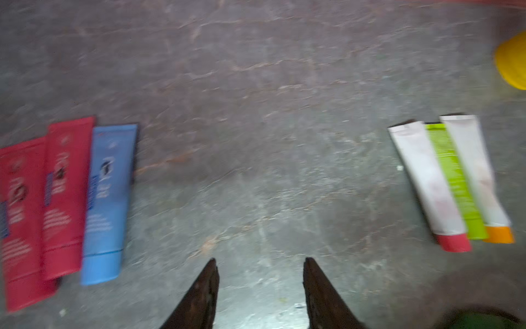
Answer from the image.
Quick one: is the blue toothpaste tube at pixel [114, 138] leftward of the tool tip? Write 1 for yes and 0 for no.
1
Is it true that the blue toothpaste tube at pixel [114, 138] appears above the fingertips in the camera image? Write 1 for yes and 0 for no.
1.
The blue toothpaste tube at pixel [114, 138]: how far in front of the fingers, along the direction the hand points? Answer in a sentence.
The approach depth from the fingertips to the blue toothpaste tube at pixel [114, 138] is about 5.3 in.
